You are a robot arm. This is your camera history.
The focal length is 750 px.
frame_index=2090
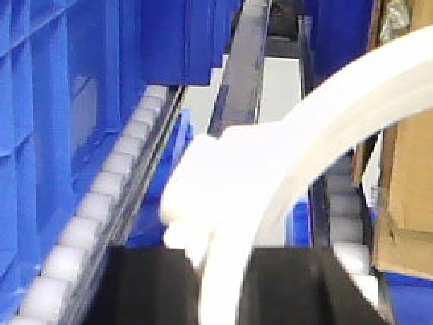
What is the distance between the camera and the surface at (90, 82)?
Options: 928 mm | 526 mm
526 mm
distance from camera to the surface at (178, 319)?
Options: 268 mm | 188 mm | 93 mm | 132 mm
93 mm
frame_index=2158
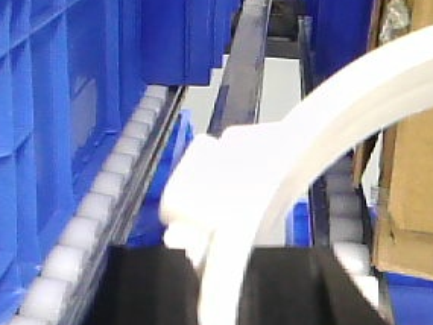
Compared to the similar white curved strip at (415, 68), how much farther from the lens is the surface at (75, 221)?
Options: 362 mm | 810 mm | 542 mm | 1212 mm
362 mm
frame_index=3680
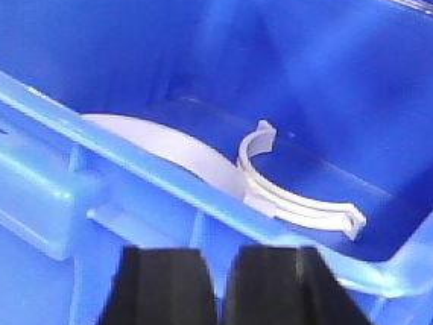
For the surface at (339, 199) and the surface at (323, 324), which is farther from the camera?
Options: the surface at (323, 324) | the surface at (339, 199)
the surface at (339, 199)
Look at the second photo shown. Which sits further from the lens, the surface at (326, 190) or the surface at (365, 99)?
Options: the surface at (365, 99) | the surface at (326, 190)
the surface at (326, 190)
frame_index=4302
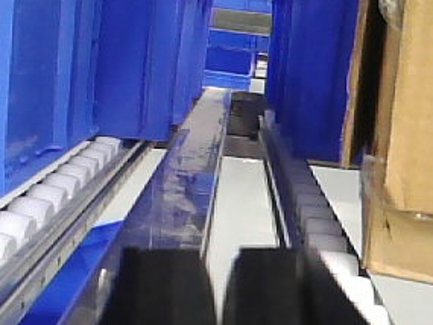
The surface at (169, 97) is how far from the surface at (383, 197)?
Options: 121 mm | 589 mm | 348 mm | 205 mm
348 mm
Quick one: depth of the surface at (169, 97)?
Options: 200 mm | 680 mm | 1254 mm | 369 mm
680 mm
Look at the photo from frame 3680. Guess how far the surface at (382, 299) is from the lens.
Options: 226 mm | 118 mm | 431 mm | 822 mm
226 mm
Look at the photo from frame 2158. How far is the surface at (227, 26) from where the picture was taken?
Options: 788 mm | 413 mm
788 mm
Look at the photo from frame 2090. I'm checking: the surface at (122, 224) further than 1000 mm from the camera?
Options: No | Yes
No
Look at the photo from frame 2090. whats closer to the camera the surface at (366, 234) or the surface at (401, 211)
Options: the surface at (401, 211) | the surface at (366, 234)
the surface at (401, 211)
